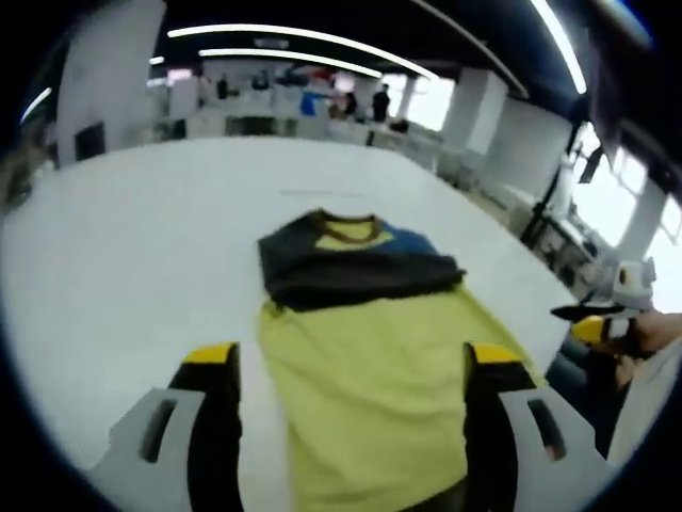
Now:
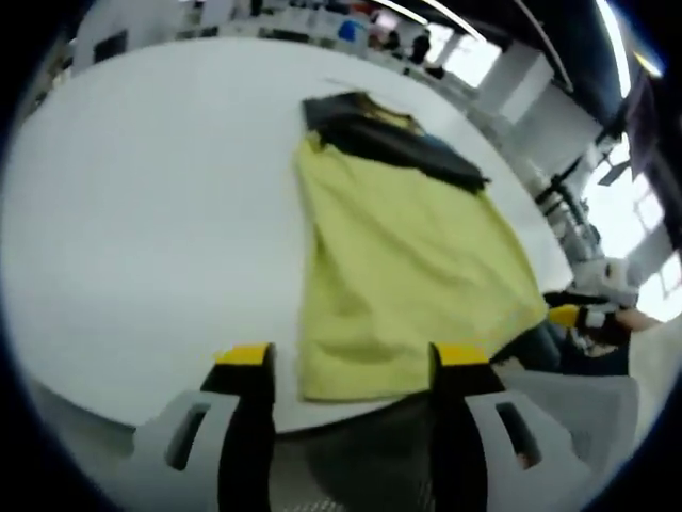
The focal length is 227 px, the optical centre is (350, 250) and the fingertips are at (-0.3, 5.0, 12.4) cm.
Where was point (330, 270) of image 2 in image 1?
[306, 449]
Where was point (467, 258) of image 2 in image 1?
[443, 384]
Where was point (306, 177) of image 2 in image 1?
[271, 359]
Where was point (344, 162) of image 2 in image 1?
[304, 326]
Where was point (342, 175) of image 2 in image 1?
[303, 345]
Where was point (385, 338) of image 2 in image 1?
[364, 489]
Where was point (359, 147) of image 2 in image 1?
[317, 300]
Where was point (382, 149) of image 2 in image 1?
[341, 294]
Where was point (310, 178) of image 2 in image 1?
[275, 361]
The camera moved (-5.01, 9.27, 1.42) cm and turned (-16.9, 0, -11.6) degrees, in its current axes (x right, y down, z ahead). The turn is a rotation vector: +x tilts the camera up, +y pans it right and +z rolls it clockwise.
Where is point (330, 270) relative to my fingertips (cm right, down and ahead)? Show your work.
Same point in image 1: (306, 449)
Lens distortion: too large to triangulate
Depth ≈ 15.5 cm
Right of the camera = (x - centre x) · depth / focal length = (330 - 350) · 15.5 / 227 = -1.4 cm
Down from the camera = (y - centre y) · depth / focal length = (270 - 250) · 15.5 / 227 = 1.4 cm
Offset = (right, down, depth) - fingertips = (-1.4, 1.4, 15.5) - (-0.3, 5.0, 12.4) = (-1.1, -3.6, 3.1) cm
Between the fingers? no
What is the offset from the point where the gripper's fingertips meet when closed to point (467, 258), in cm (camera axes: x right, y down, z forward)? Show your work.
Same point in image 1: (443, 384)
Lens distortion: too large to triangulate
Depth ≈ 22.8 cm
Right of the camera ≈ 13.0 cm
Down from the camera ≈ 1.0 cm
Offset = (right, down, depth) - fingertips = (13.0, 1.0, 22.8) - (-0.3, 5.0, 12.4) = (13.3, -4.0, 10.4) cm
Between the fingers? no
